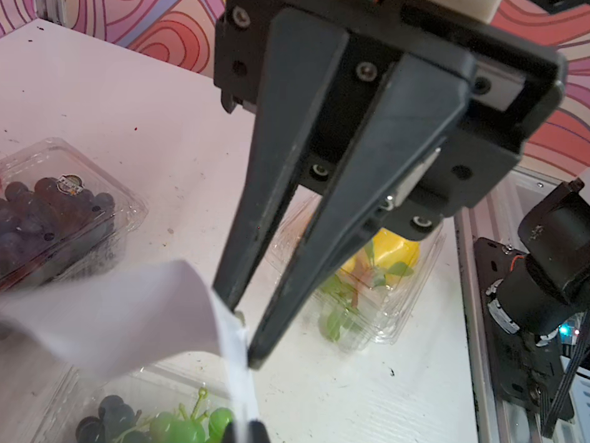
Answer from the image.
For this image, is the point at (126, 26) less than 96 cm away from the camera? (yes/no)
yes

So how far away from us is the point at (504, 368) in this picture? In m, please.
Roughly 0.43 m.

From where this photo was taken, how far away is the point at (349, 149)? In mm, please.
It's about 111 mm away.

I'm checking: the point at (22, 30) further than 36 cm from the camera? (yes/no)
yes

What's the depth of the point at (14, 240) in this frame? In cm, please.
Its depth is about 29 cm.

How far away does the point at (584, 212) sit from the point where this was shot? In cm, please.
I'd say 39 cm.

